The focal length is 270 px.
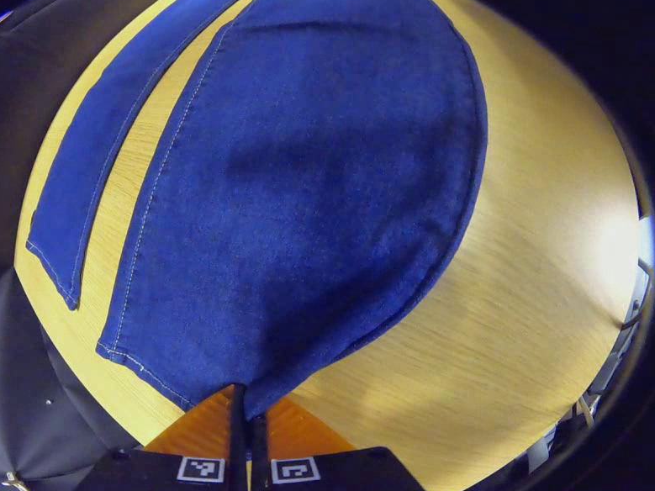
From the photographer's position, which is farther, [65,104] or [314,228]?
[65,104]

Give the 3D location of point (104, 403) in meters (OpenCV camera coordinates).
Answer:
(-0.226, 0.197, 0.165)

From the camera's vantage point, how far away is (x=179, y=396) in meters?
0.14

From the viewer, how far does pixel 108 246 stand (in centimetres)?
17.9

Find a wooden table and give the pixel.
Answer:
(521, 296)

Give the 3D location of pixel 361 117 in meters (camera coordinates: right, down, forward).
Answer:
(0.022, -0.075, 0.126)

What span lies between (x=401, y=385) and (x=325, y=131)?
151 mm

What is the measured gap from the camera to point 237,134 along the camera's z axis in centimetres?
14.5

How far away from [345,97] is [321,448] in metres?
0.18

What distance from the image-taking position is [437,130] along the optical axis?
115mm

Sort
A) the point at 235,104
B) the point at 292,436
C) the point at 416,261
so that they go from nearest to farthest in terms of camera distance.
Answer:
1. the point at 292,436
2. the point at 416,261
3. the point at 235,104

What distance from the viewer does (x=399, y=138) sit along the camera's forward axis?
4.76 inches

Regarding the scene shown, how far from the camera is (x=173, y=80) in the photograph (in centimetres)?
18.0

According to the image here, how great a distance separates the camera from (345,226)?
12.5cm

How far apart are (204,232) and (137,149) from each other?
0.438 feet

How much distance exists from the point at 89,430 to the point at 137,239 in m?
0.54

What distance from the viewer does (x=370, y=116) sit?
0.12 metres

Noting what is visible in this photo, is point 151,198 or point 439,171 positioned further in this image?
point 151,198
